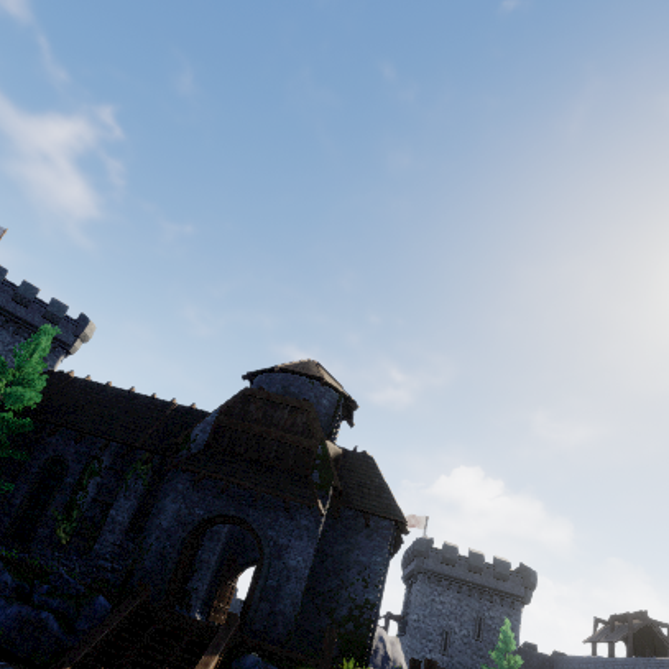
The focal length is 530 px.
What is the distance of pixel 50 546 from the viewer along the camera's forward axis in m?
21.4

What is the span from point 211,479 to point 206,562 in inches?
339

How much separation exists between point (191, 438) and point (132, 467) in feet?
14.4

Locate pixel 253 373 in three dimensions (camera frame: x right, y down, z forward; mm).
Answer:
(-4345, 2318, 27750)

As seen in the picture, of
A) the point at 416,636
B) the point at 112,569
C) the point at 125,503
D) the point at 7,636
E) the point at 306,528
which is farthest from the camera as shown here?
the point at 416,636

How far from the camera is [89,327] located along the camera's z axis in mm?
43785

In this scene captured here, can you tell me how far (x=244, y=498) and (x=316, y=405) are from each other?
23.4 ft

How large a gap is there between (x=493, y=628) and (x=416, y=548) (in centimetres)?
973

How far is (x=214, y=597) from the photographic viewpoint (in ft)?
89.1

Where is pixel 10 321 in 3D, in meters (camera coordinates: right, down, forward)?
(-25.52, -0.73, 40.35)

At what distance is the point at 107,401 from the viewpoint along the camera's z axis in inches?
1028

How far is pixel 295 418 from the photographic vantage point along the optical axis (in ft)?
71.6

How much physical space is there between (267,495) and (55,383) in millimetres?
14234

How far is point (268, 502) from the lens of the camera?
19893 millimetres

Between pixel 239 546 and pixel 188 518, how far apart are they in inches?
455

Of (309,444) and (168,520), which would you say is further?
(309,444)

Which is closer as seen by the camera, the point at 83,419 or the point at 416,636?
the point at 83,419

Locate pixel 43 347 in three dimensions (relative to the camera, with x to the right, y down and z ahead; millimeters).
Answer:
(-13585, 793, 23897)

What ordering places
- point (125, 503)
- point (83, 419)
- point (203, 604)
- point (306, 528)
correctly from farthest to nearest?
1. point (203, 604)
2. point (83, 419)
3. point (125, 503)
4. point (306, 528)

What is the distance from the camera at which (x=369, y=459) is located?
83.2 feet

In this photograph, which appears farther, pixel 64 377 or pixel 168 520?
pixel 64 377

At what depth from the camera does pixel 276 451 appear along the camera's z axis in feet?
69.1

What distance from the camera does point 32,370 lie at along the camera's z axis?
73.9ft
